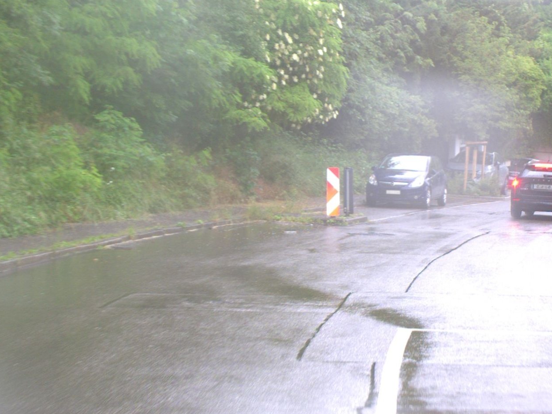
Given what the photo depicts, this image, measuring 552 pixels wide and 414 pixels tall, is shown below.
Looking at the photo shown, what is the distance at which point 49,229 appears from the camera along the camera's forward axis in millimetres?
22927

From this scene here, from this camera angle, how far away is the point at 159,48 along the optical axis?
2943 centimetres

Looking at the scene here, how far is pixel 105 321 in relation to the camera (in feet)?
44.0

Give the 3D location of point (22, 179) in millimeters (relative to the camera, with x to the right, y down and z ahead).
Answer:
(-3960, -424, 23595)

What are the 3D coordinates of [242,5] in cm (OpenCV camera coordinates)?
(-76, -455, 3431)

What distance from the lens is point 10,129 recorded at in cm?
2500

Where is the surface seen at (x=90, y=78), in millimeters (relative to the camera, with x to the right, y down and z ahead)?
(-3522, -2421, 28689)

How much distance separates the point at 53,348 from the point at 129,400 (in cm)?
256

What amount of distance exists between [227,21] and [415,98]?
16933mm

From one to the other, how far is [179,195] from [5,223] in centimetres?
872

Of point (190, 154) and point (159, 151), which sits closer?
point (159, 151)

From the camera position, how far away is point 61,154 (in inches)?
1008

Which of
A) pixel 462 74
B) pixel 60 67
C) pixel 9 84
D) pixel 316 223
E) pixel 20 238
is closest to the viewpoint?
pixel 20 238

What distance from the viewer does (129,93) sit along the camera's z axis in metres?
30.8

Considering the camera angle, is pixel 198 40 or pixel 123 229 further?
pixel 198 40

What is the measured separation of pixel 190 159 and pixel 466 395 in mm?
22196

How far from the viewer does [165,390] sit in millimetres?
9733

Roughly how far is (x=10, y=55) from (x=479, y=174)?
2808 centimetres

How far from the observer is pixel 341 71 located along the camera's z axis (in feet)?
122

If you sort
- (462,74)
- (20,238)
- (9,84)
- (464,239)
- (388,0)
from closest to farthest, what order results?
(20,238), (9,84), (464,239), (388,0), (462,74)

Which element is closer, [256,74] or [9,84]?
[9,84]

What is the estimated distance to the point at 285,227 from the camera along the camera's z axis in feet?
103

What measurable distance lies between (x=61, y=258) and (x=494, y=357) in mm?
9837
